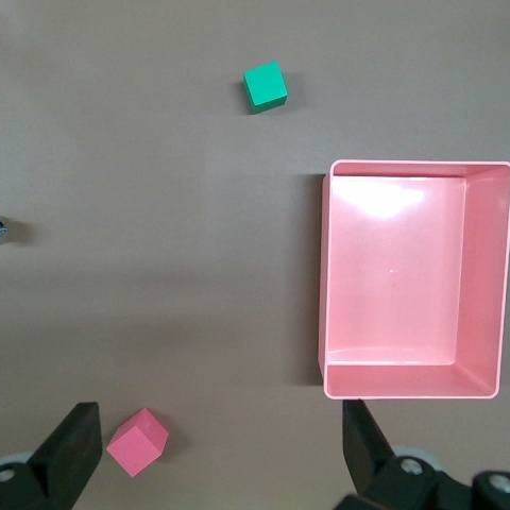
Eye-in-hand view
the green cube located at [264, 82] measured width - 5.4 centimetres
